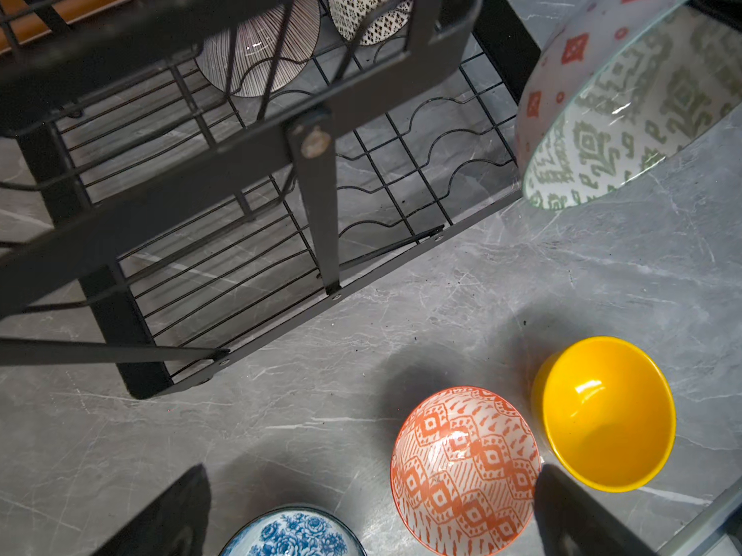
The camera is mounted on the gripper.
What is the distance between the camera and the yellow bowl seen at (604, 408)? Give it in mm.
307
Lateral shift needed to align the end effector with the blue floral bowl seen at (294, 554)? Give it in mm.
left by 65
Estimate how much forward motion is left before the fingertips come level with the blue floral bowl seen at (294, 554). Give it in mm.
99
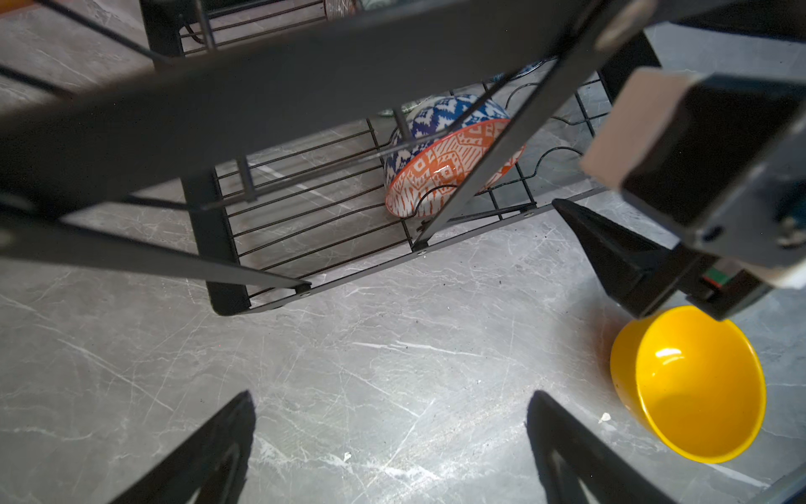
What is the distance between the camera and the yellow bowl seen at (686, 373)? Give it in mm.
262
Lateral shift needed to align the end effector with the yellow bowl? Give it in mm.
right by 276
